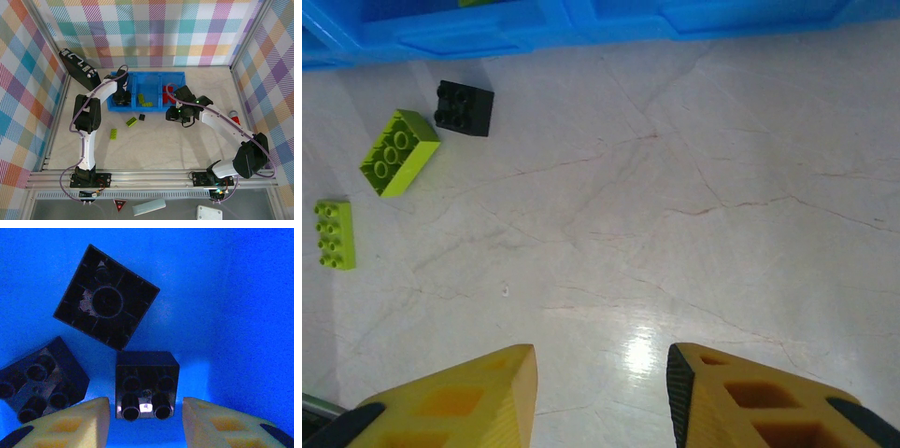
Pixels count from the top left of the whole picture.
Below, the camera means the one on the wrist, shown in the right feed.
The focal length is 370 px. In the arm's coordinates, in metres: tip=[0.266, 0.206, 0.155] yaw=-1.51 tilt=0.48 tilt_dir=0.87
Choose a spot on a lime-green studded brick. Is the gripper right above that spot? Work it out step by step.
Lime-green studded brick: pixel (334, 235)
Where the gripper would land: (683, 252)
Offset right in the image ≈ -0.310 m
Offset up in the image ≈ -0.002 m
Image right, in the arm's axes = (cos(yaw), sin(yaw)) = (cos(-1.51), sin(-1.51)) = (0.061, -0.998)
Image up, in the arm's axes = (-sin(yaw), cos(yaw)) = (0.998, 0.061)
Move = offset right × image right + offset up × image up = -0.310 × (0.061, -0.998) + (-0.002) × (0.998, 0.061) = (-0.021, 0.309) m
Target = tip + move = (0.266, 0.206) + (-0.021, 0.309) = (0.245, 0.515) m
Length of the move = √((-0.021)² + 0.309²) = 0.310 m
Lined up (within 0.02 m)? 0.310 ≥ 0.02, so no
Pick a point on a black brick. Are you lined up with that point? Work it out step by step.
Black brick: pixel (465, 107)
Where the gripper would land: (683, 252)
Offset right in the image ≈ -0.142 m
Offset up in the image ≈ 0.094 m
Image right, in the arm's axes = (cos(yaw), sin(yaw)) = (cos(-1.51), sin(-1.51)) = (0.061, -0.998)
Image up, in the arm's axes = (-sin(yaw), cos(yaw)) = (0.998, 0.061)
Move = offset right × image right + offset up × image up = -0.142 × (0.061, -0.998) + 0.094 × (0.998, 0.061) = (0.085, 0.147) m
Target = tip + move = (0.266, 0.206) + (0.085, 0.147) = (0.351, 0.353) m
Length of the move = √(0.085² + 0.147²) = 0.170 m
Lined up (within 0.02 m)? 0.170 ≥ 0.02, so no
